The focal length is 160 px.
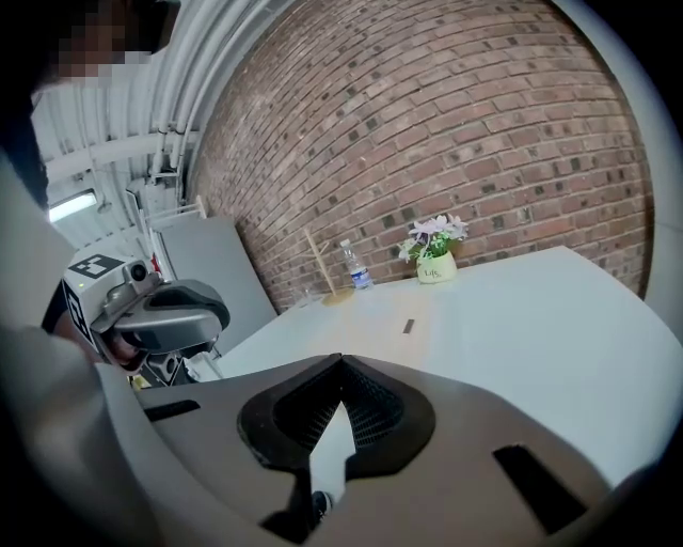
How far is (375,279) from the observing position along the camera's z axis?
2.289 ft

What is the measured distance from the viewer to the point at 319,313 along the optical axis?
0.655 m

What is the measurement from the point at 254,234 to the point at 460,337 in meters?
1.220

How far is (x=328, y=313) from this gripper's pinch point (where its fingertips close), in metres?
0.526

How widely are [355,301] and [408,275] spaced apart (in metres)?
0.233

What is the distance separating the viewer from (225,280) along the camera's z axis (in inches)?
35.92

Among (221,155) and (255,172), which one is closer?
(255,172)

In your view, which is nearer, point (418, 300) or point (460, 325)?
point (460, 325)

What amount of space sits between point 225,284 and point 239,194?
2.100ft

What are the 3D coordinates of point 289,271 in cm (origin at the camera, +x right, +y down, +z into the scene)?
(-32.4, -1.7, 98.9)

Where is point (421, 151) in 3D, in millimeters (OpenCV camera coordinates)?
(259, -400, 414)

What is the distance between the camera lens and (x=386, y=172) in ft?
1.639

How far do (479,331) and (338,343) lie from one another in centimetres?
32.5

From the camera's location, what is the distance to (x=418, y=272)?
0.504 meters

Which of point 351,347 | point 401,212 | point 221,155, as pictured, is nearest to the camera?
point 351,347

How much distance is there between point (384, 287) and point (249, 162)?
1078 millimetres

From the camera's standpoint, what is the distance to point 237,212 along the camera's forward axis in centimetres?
106.4

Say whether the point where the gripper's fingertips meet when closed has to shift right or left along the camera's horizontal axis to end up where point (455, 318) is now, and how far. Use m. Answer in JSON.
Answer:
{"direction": "right", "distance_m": 0.251}

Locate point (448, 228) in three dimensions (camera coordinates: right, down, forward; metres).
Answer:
(0.302, -0.130, 0.392)

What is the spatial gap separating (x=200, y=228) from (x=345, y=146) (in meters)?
0.986

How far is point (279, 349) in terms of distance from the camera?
1.632ft

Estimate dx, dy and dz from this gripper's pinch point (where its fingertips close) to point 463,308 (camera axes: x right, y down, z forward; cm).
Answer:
(28.4, 2.3, 20.2)

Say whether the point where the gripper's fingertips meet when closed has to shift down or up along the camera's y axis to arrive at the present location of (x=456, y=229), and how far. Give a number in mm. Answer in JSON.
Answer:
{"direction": "up", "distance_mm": 186}

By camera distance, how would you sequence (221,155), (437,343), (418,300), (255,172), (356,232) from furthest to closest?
(221,155) → (255,172) → (356,232) → (418,300) → (437,343)

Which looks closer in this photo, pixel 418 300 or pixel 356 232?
pixel 418 300

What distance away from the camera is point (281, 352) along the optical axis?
1.564ft

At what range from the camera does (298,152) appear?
630 mm
